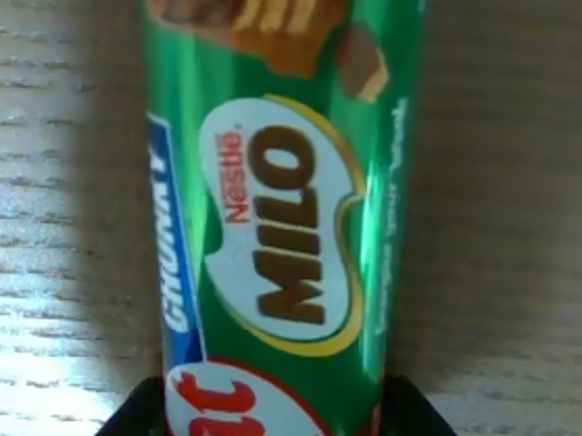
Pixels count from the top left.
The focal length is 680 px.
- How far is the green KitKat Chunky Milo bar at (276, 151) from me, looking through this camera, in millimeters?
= 61
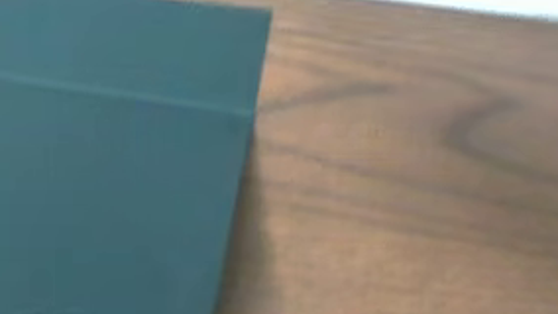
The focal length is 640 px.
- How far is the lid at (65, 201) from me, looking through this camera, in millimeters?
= 327
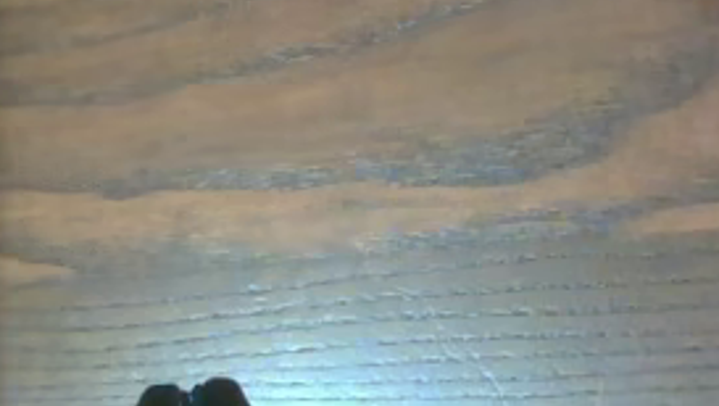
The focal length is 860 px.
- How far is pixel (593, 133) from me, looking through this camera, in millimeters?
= 189
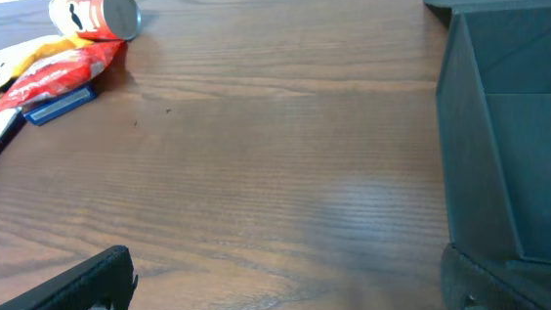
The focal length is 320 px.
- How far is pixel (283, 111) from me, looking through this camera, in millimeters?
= 309
